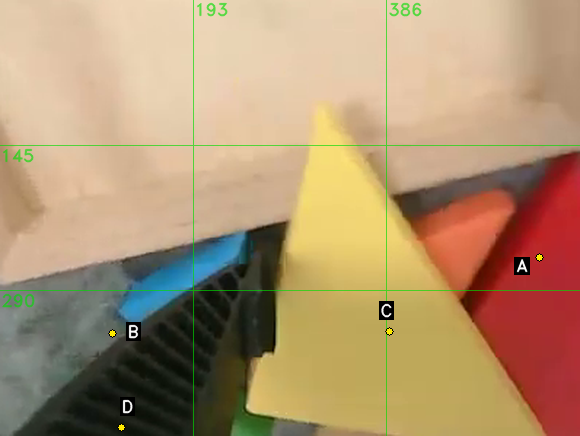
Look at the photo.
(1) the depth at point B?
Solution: 154 millimetres.
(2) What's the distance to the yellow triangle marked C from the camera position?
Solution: 133 millimetres.
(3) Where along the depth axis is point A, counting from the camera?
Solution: 135 millimetres.
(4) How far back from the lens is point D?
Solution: 88 millimetres.
